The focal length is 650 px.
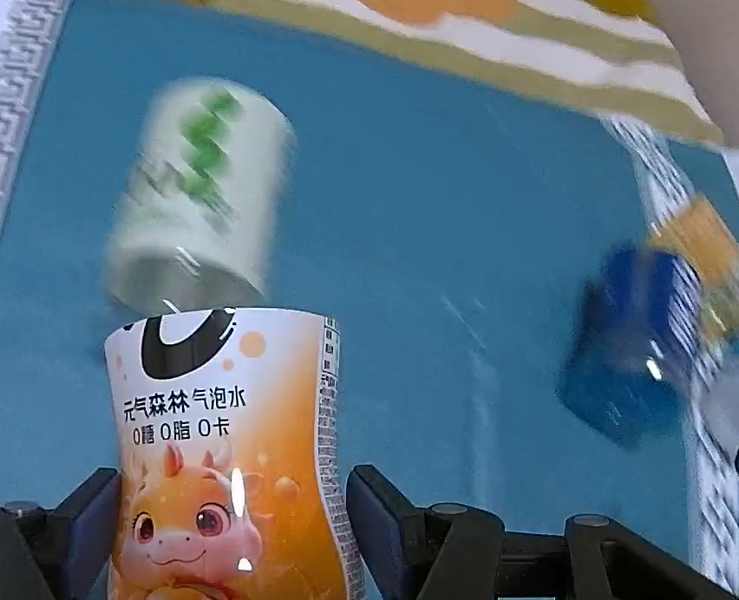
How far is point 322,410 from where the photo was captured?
13.7 cm

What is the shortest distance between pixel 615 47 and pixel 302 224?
718 mm

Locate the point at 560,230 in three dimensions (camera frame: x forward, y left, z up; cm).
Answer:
(38.5, -11.8, 4.3)

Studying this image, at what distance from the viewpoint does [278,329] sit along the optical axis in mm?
132

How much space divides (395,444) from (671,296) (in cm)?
16.4

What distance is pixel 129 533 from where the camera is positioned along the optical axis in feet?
0.40

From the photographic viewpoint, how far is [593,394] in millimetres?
317

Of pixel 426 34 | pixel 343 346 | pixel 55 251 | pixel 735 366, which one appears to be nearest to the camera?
pixel 55 251

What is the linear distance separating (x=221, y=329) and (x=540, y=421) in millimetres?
237

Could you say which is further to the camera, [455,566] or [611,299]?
[611,299]

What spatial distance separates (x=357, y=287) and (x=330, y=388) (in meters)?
0.17

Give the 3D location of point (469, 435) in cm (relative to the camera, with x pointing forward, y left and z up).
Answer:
(30.4, -4.9, -6.4)

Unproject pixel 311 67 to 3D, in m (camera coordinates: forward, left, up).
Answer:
(0.358, 0.029, 0.135)

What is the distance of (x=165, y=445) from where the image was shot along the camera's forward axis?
12.4 cm

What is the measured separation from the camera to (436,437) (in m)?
0.30

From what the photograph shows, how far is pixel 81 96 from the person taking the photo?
290 mm

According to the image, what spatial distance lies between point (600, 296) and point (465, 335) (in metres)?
0.08

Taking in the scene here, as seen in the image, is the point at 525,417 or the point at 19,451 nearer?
the point at 19,451

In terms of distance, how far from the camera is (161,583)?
0.12 metres

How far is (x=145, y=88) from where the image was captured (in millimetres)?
307

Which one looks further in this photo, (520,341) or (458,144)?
(458,144)

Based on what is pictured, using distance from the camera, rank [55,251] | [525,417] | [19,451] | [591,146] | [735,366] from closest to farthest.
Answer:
[19,451]
[55,251]
[525,417]
[735,366]
[591,146]

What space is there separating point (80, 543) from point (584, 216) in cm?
36.7
